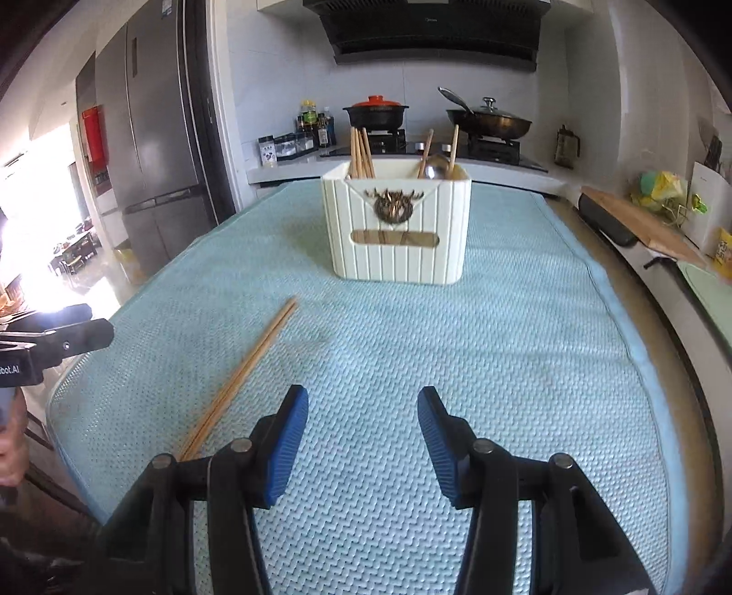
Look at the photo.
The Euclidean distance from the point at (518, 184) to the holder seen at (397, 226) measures 59.7 centimeters.
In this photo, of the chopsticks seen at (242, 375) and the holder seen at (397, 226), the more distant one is the holder.
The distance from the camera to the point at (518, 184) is 63.3 centimeters.
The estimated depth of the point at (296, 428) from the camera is 9.7 centimeters.
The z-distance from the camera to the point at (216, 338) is 28.1 centimeters.
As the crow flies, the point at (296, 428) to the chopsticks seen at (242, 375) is 16.1 centimeters.
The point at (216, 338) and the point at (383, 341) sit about 18.1 centimeters from each other.
